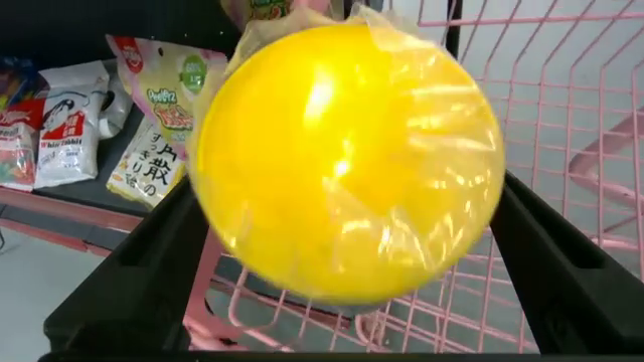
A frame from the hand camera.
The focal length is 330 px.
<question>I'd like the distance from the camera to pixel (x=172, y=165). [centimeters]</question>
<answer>47.4 cm</answer>
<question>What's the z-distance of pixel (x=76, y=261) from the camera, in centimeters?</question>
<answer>111.5 cm</answer>
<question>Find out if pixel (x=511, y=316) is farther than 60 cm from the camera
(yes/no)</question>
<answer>Yes</answer>
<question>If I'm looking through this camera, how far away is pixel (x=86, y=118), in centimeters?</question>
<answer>54.4 cm</answer>
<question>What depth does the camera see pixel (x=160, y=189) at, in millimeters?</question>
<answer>469 mm</answer>
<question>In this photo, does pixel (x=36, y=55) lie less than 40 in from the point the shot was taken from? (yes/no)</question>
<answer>Yes</answer>
